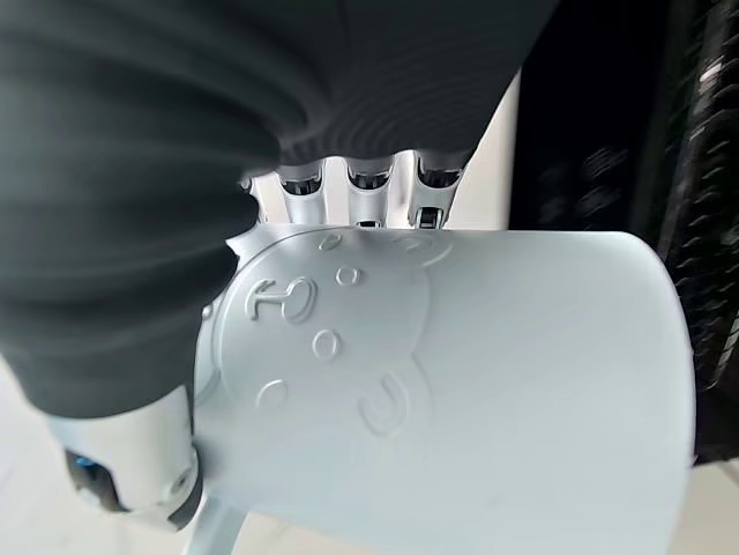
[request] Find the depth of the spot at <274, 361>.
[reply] Maybe 9 cm.
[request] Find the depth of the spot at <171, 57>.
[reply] Maybe 4 cm.
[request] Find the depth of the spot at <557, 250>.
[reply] Maybe 9 cm.
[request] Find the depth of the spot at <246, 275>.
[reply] Maybe 10 cm.
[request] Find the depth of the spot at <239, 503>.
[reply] Maybe 10 cm.
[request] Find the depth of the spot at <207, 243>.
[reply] Maybe 6 cm.
